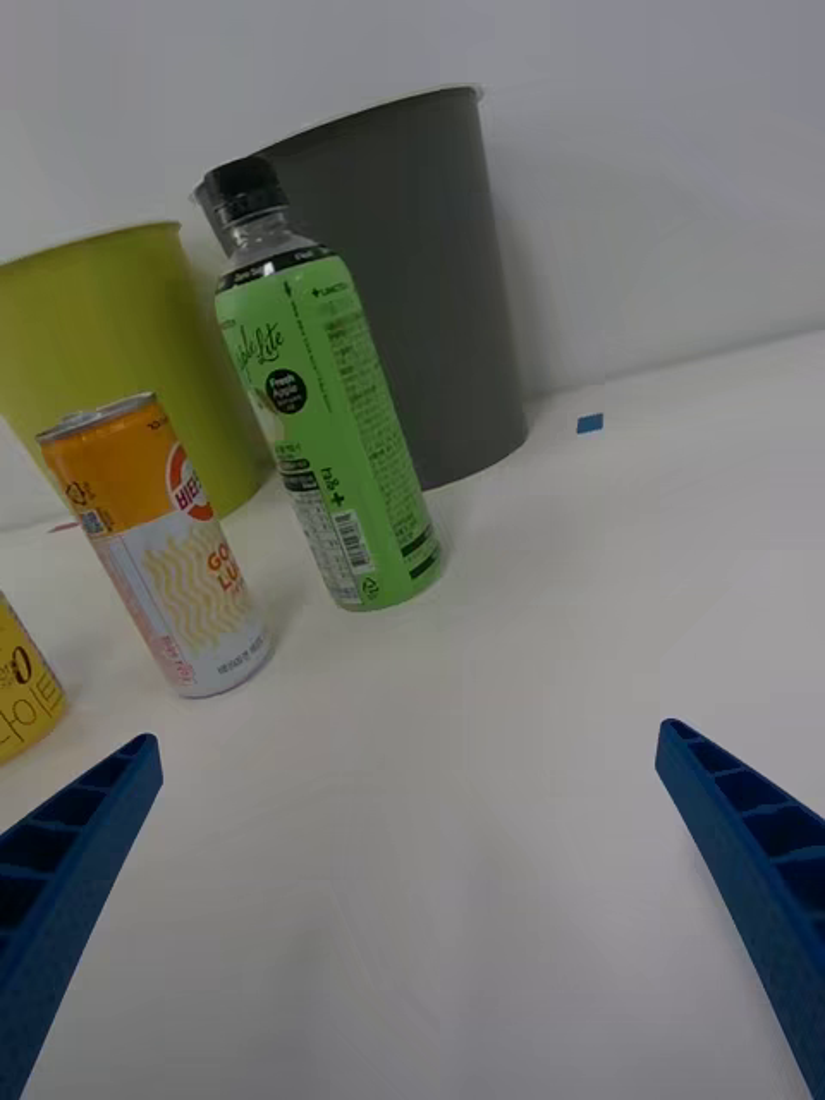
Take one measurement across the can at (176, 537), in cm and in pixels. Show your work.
Physical size ~ 5.1 cm
Endpoints: (109, 573), (216, 517)
Size in pixels = sqrt((216 - 109)**2 + (573 - 517)**2) = 121 px
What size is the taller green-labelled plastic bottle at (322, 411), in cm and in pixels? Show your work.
Physical size ~ 20.6 cm
Endpoints: (239, 160), (387, 605)
Size in pixels = sqrt((387 - 239)**2 + (605 - 160)**2) = 469 px
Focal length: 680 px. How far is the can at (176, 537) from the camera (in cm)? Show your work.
Depth = focal length * physical size / size in pixels = 680 * 5.1 / 121 = 28.7 cm
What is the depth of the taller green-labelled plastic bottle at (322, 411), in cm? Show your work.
Depth = focal length * physical size / size in pixels = 680 * 20.6 / 469 = 29.9 cm
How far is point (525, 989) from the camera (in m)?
0.155
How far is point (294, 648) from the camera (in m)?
0.333
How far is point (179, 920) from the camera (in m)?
0.203
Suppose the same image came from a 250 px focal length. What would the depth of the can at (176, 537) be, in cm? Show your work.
Depth = focal length * physical size / size in pixels = 250 * 5.1 / 121 = 10.5 cm
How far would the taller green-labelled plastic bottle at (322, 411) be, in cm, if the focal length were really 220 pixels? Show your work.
Depth = focal length * physical size / size in pixels = 220 * 20.6 / 469 = 9.7 cm
